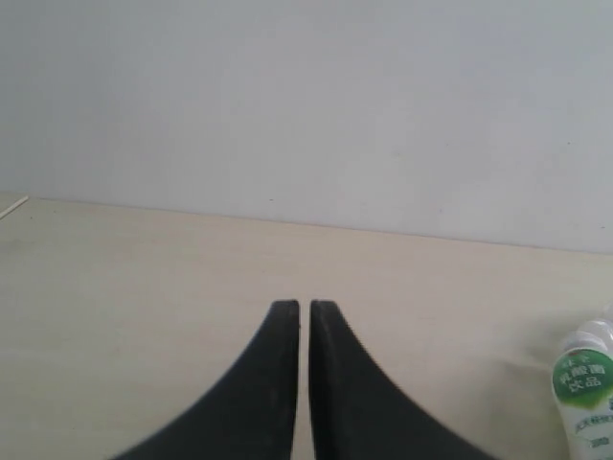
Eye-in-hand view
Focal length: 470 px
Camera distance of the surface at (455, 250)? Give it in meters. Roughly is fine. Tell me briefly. The distance from the camera to the surface at (455, 250) is 0.68 meters.
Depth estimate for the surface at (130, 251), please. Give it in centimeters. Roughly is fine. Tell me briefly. From the lens, the surface at (130, 251) is about 58 centimeters away.
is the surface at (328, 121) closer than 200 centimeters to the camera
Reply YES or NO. YES.
